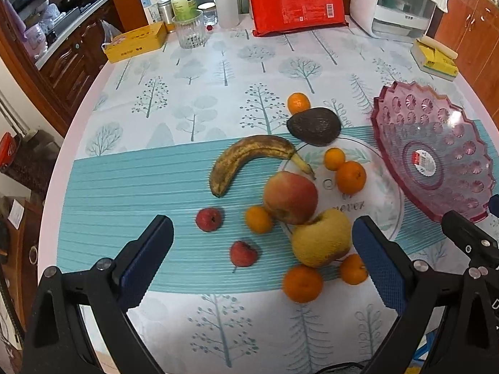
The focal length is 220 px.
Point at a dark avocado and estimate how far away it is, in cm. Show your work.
Location: (318, 125)
Edge pixels: (293, 135), (339, 119)
Apparent size = √((339 − 293)² + (135 − 119)²) = 49 px
Physical size ≈ 7.2 cm
Distance from the camera = focal length × physical size / apparent size = 220 × 7.2 / 49 = 32.3 cm
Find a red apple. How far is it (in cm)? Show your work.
Location: (290, 197)
Edge pixels: (264, 190), (316, 206)
Apparent size = √((316 − 264)² + (206 − 190)²) = 54 px
Physical size ≈ 6.4 cm
Distance from the camera = focal length × physical size / apparent size = 220 × 6.4 / 54 = 26.1 cm
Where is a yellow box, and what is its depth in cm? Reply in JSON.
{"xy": [146, 39], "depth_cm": 49.2}
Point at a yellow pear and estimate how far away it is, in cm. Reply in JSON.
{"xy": [318, 242], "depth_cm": 20.4}
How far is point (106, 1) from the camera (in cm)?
120.8
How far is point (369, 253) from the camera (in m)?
0.087
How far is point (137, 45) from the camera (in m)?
0.499
